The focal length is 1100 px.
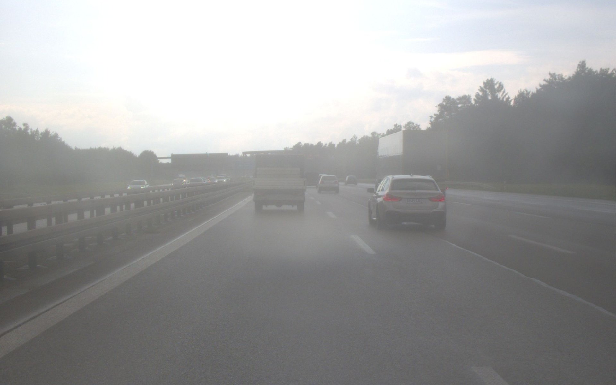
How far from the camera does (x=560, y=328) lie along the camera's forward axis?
10901 mm

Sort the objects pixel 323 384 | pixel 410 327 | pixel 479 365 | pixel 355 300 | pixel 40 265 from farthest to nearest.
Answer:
pixel 40 265 > pixel 355 300 > pixel 410 327 > pixel 479 365 > pixel 323 384

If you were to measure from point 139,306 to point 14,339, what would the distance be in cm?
268

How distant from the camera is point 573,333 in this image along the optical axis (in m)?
10.4

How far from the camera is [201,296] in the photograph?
13825 mm

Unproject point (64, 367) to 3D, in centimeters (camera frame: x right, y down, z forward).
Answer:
(-191, 141, 871)

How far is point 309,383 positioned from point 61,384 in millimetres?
1783

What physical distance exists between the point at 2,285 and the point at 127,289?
1.85m

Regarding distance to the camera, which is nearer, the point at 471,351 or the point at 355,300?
the point at 471,351

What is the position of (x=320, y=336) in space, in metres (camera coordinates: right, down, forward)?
(0.13, 1.36, 10.19)

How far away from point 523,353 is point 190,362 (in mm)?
2847

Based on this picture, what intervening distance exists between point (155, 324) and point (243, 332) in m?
1.08

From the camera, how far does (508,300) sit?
1343cm

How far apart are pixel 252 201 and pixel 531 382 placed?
109 ft

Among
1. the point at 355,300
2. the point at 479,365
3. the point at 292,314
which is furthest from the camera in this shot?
the point at 355,300

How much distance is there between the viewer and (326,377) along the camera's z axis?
8173 mm

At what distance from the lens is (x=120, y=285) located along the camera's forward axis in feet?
49.3

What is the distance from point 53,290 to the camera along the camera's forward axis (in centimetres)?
1469

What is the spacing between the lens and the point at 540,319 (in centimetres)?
1178

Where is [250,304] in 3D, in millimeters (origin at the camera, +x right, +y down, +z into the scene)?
(-648, 1350, 12840)

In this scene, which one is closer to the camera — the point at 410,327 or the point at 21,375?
the point at 21,375

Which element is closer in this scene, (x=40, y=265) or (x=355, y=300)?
(x=355, y=300)

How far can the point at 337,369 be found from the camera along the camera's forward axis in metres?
8.54
